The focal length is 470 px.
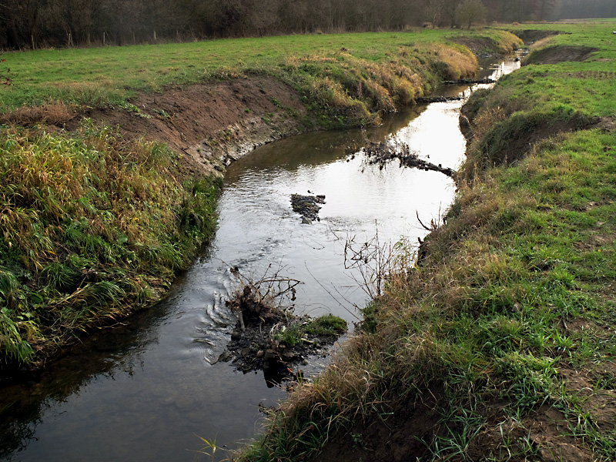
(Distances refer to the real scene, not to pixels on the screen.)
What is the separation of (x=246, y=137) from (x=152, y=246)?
1005cm

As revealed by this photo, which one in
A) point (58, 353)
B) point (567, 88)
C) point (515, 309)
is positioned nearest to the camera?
point (515, 309)

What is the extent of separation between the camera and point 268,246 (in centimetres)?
1035

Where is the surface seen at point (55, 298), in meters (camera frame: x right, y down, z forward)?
(-3.99, 1.06, 7.37)

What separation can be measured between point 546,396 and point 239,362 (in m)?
4.16

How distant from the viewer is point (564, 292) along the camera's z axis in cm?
528

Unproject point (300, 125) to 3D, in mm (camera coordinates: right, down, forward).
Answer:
(-333, -4817, 21250)

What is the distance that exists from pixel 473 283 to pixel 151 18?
3849cm

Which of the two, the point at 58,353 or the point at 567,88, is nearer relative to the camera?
the point at 58,353

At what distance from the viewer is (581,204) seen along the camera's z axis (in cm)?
781

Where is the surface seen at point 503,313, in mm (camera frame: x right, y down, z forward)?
(2155, 902, 5137)

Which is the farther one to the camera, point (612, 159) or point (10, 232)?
point (612, 159)

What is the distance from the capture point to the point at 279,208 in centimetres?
1256

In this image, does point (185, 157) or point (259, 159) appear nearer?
point (185, 157)

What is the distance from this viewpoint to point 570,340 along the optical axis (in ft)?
14.8

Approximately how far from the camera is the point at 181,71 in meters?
20.6

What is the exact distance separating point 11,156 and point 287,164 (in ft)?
31.4

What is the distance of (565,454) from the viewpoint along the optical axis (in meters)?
3.44

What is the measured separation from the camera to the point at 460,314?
5441 mm

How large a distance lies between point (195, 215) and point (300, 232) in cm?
246

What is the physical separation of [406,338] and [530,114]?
35.1ft

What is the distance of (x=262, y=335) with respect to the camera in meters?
7.11

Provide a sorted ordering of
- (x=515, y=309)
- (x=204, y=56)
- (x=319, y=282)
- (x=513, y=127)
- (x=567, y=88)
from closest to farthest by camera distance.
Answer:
(x=515, y=309) → (x=319, y=282) → (x=513, y=127) → (x=567, y=88) → (x=204, y=56)
